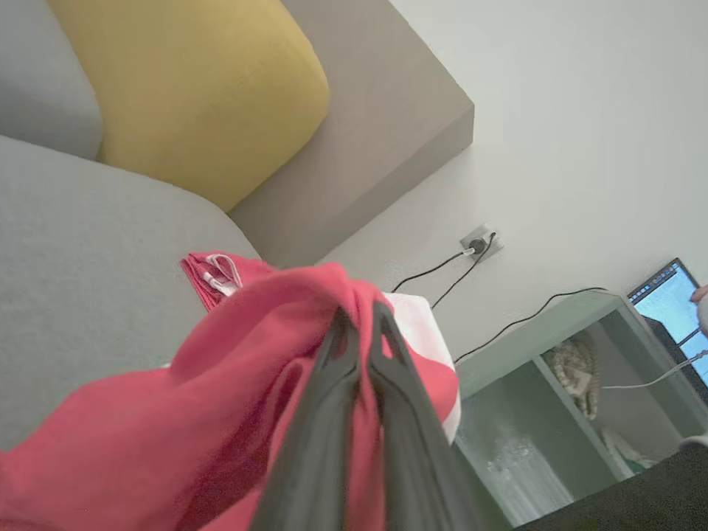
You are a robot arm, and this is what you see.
<question>So how far away from us is the lit laptop screen seen at [664, 305] in this picture (meters)?</question>
<answer>0.844 metres</answer>
<question>Work out how far the yellow cushion seen at [199, 89] is from the camera's viewpoint. I need it in meters.</question>
<answer>0.635 metres</answer>
<question>Give the depth of pixel [4, 159] relative to the camera. I need it in meters.</question>
<answer>0.337 metres</answer>
